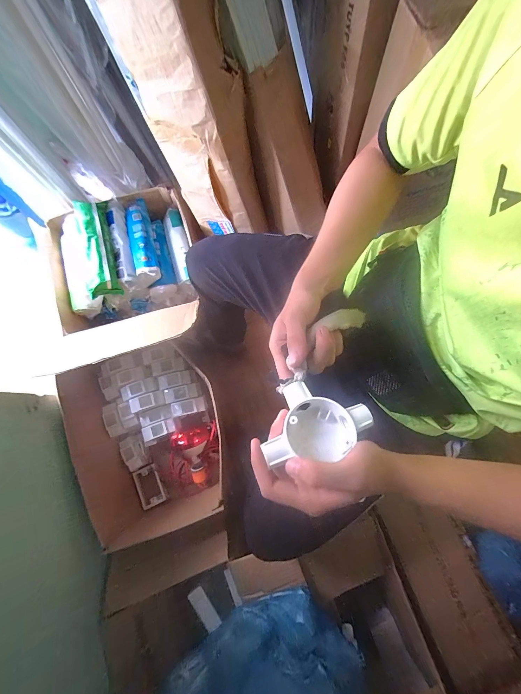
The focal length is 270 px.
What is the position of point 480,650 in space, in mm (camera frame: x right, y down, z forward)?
(476, 661, 591)

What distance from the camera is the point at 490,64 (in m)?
0.213

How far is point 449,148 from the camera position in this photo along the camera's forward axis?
294 mm

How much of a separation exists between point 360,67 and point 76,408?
1121 mm

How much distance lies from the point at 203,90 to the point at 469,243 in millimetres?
557

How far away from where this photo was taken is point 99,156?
0.862 meters

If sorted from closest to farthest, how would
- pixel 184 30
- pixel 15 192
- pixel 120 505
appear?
1. pixel 184 30
2. pixel 120 505
3. pixel 15 192

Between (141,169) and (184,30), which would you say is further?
(141,169)

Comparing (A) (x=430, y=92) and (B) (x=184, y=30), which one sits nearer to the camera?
(A) (x=430, y=92)

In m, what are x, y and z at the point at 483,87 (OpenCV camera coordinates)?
(0.181, -0.211, 0.221)

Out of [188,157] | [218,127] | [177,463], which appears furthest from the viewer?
[177,463]

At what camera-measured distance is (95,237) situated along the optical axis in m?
0.794

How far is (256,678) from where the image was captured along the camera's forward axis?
464 mm

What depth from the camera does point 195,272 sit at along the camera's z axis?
1.832 feet

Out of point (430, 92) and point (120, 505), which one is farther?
point (120, 505)

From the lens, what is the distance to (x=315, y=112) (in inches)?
29.01

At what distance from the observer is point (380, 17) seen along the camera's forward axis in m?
0.494

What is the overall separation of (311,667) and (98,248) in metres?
1.066

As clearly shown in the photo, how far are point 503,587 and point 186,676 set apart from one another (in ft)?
2.279

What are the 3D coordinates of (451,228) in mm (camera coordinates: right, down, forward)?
(201, -124, 287)

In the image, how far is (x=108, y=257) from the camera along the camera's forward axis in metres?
0.806

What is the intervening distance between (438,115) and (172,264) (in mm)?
831

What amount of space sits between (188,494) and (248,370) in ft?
1.490
